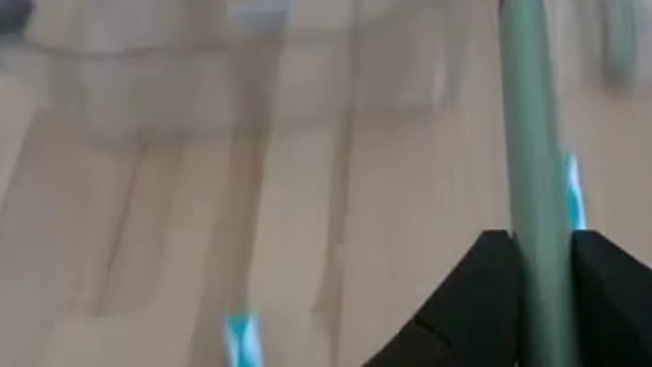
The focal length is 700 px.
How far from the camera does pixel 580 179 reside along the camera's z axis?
36.0cm

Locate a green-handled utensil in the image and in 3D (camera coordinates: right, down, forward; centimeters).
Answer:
[524, 91], at (3.2, -1.5, 10.9)

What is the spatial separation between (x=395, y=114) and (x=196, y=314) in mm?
149

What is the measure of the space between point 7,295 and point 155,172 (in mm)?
91

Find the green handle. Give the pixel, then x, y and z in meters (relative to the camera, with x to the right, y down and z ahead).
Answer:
[528, 213], at (0.029, 0.004, 0.097)

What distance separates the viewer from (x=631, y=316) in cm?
7.1

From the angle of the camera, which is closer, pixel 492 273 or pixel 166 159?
pixel 492 273

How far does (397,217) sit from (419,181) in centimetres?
2.4

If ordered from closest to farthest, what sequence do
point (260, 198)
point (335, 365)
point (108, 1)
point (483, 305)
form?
1. point (483, 305)
2. point (335, 365)
3. point (260, 198)
4. point (108, 1)

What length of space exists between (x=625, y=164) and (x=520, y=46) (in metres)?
0.28

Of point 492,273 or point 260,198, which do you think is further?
point 260,198

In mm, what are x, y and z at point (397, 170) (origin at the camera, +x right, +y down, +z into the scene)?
(40, -7, 382)

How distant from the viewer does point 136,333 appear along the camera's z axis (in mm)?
365

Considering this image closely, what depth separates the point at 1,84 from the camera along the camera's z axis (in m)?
0.46

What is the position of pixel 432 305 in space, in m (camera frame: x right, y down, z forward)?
(0.012, 0.014, 0.078)

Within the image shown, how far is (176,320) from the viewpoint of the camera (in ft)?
1.19

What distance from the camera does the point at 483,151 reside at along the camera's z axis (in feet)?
1.24

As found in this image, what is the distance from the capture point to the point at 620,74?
387 mm

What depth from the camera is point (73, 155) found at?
422 millimetres
